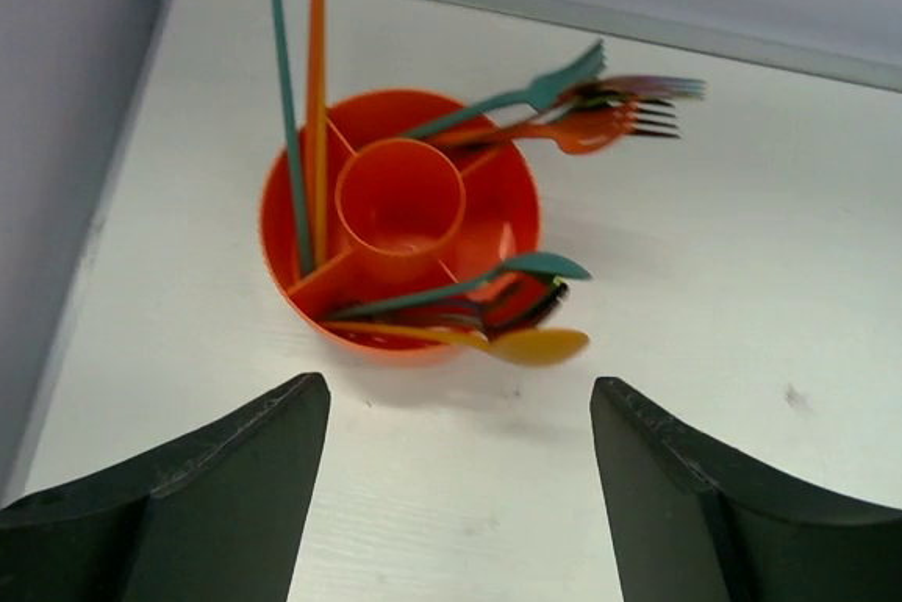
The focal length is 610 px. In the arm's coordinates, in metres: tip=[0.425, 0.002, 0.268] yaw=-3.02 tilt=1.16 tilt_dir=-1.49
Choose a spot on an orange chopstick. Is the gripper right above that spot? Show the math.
Orange chopstick: at (318, 88)
Where the gripper would land: (430, 451)
Offset right in the picture ≈ -0.065 m
Offset up in the picture ≈ 0.164 m
Picture right, in the arm's axes = (cos(yaw), sin(yaw)) = (cos(-3.02), sin(-3.02)) = (-0.993, -0.121)
Picture up, in the arm's axes = (-sin(yaw), cos(yaw)) = (0.121, -0.993)
Move = offset right × picture right + offset up × picture up = -0.065 × (-0.993, -0.121) + 0.164 × (0.121, -0.993) = (0.084, -0.155) m
New position = tip + move = (0.425, 0.002) + (0.084, -0.155) = (0.509, -0.153) m
Length of the move = √(0.084² + (-0.155)²) = 0.176 m
Lined up (within 0.02 m)? 0.176 ≥ 0.02, so no
